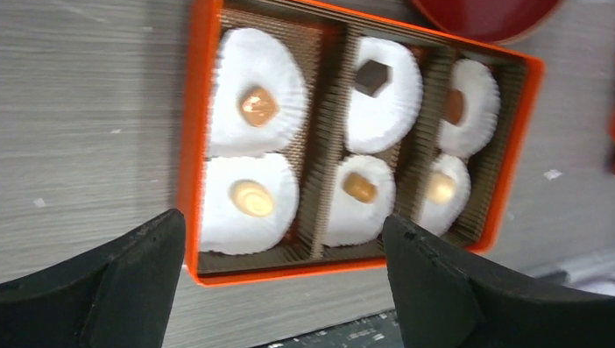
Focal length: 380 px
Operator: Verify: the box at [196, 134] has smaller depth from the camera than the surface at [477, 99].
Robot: Yes
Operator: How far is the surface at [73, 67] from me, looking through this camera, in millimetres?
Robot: 232 millimetres
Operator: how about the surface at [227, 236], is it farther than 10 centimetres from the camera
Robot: Yes
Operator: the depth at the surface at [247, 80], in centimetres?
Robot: 28.2 centimetres
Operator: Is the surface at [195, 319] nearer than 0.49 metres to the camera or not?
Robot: Yes
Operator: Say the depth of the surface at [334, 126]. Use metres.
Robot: 0.288 metres
